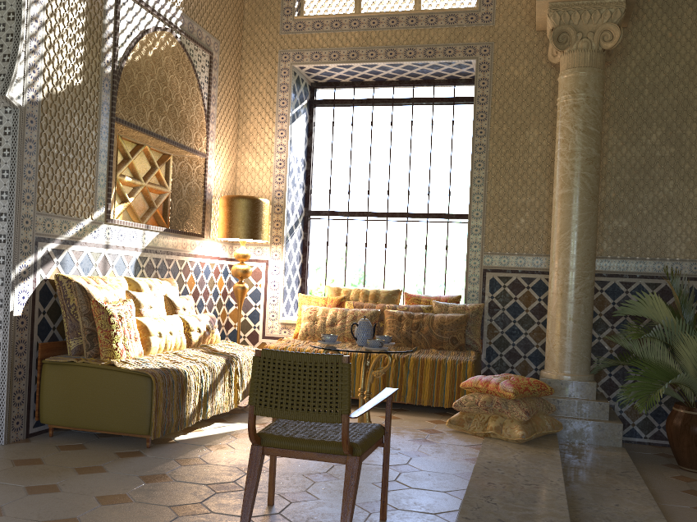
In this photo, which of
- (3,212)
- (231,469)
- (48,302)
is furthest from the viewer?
(48,302)

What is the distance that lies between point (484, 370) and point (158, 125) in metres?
5.59

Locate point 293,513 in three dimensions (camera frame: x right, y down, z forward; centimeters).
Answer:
(-39, 178, 506)

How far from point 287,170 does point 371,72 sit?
2046 millimetres

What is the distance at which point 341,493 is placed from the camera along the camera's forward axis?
5.60 metres

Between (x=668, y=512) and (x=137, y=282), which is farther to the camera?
(x=137, y=282)

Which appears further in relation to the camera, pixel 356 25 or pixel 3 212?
pixel 356 25

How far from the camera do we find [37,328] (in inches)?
276

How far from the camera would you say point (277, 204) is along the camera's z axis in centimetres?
1133

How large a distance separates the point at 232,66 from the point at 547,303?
5908 millimetres

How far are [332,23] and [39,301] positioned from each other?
6.42 metres

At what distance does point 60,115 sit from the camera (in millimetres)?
7266

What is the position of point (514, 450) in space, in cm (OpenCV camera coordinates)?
(171, 196, 747)

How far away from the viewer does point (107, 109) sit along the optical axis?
8067mm

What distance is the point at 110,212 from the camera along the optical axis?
320 inches

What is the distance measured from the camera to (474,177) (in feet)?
34.8

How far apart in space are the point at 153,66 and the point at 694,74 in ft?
23.4

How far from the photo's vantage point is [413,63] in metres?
11.0

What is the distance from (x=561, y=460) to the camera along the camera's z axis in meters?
7.18

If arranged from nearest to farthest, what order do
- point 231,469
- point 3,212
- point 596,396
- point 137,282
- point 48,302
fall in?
point 231,469 → point 3,212 → point 48,302 → point 137,282 → point 596,396

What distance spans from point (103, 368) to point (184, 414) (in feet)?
3.05

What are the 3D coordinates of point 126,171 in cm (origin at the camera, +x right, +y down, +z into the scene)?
(-275, -111, 902)

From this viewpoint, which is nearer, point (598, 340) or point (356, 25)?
point (598, 340)
